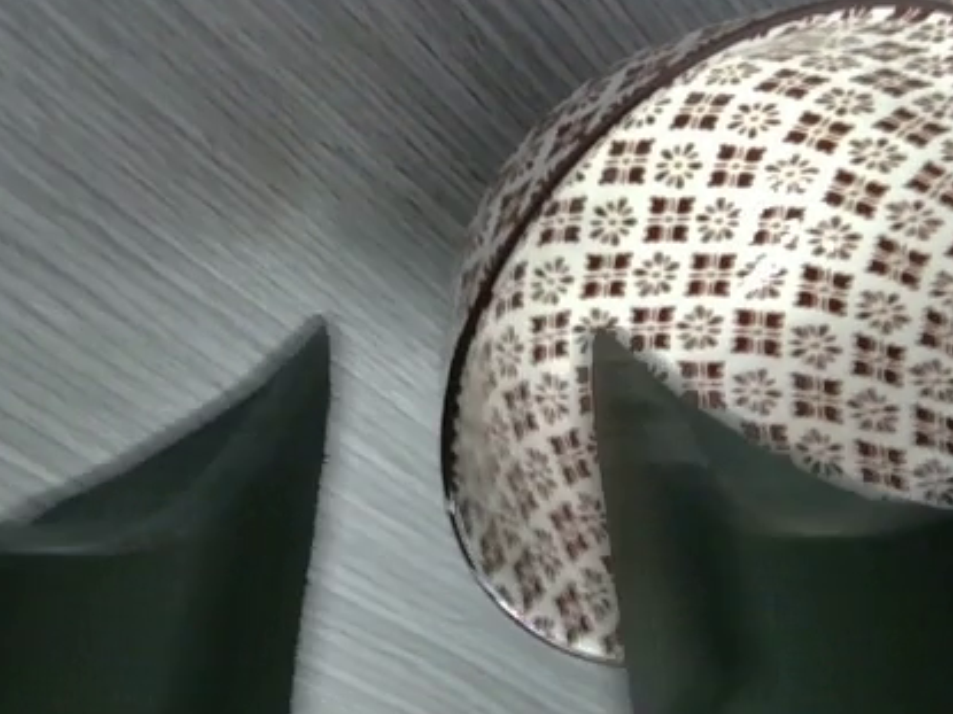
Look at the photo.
Must the jaws be moved left so they line up with the brown-patterned bowl seen at <832, 207>? Answer: No
Estimate how much forward motion is left before the fingertips come level with the brown-patterned bowl seen at <832, 207>. Tell me briefly. Answer: Something like 1.4 inches.
